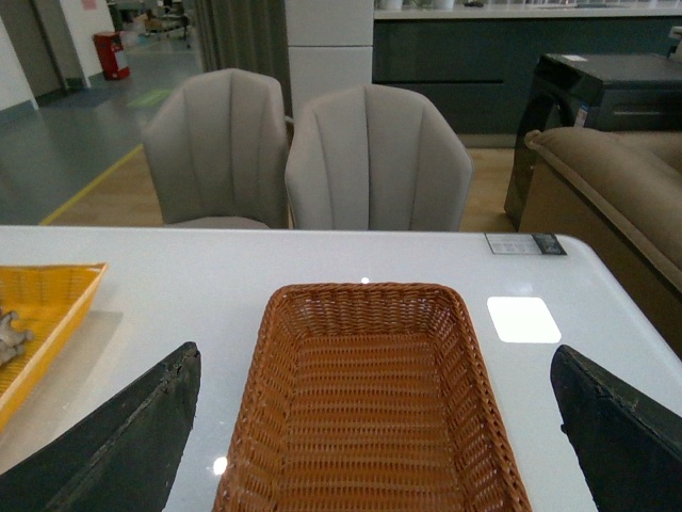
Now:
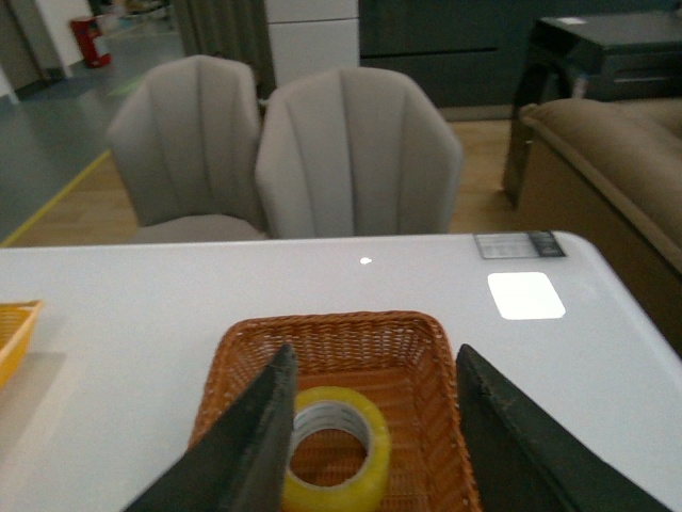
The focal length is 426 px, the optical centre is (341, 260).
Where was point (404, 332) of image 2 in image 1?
[426, 301]
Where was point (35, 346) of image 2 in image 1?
[96, 305]
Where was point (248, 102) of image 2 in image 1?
[277, 113]
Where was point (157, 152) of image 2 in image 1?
[186, 154]
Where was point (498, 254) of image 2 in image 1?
[506, 250]
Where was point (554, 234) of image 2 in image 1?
[557, 236]
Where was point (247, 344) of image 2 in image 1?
[290, 305]
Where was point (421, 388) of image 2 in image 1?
[441, 348]
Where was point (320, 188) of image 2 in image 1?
[340, 192]
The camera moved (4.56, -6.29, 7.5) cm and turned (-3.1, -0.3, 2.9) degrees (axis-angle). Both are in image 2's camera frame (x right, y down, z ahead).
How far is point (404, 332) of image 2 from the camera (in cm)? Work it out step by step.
Match in image 1: (426, 301)
Lens distortion: small
With the camera's turn undone = (426, 301) rotated by (3.1, 0.3, -2.9) degrees = (429, 273)
Shift in y = 273 - 332 = -59 px
Pixels from centre = 273 - 260 = 13 px
Depth = (focal length * move down - pixels from centre * move ahead) / shift = (426 * (-6.29) - 13 * 7.5) / (-59) = (-2679.54 - 97.5) / (-59) = -2777.04 / (-59) = 47.1 cm
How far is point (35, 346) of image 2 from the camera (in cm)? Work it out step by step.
Match in image 1: (96, 305)
Lens distortion: small
With the camera's turn undone = (96, 305) rotated by (3.1, 0.3, -2.9) degrees = (102, 294)
Shift in x = 102 - 35 = 67 px
Pixels from centre = 102 - 341 = -239 px
Depth = (focal length * move right - pixels from centre * move ahead) / shift = (426 * 4.56 - (-239) * 7.5) / 67 = (1942.56 - (-1792.5)) / 67 = 3735.06 / 67 = 55.7 cm
